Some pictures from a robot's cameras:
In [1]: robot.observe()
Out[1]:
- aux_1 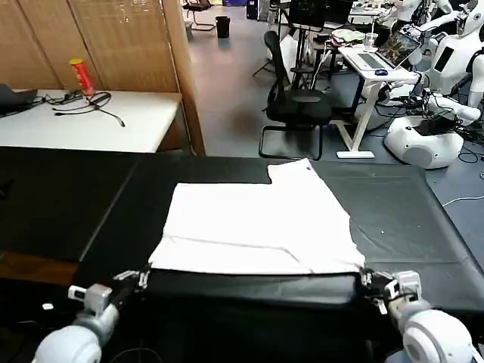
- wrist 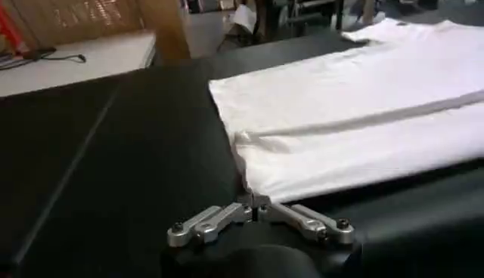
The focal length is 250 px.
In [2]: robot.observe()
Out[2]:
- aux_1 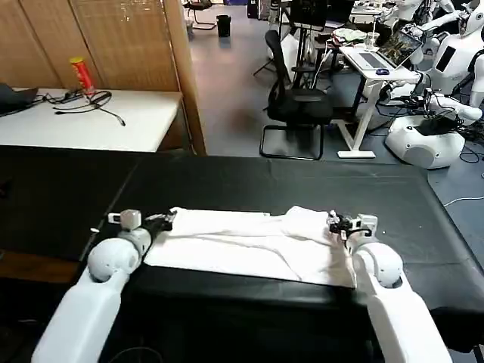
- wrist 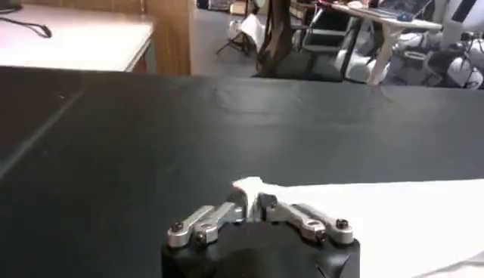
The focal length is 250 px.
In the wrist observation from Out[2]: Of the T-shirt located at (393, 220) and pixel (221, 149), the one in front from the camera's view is the T-shirt located at (393, 220).
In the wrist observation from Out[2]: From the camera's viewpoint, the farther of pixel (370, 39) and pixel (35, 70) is pixel (370, 39).
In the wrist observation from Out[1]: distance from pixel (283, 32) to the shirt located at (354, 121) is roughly 143 centimeters
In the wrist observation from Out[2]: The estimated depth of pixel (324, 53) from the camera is 137 centimeters.
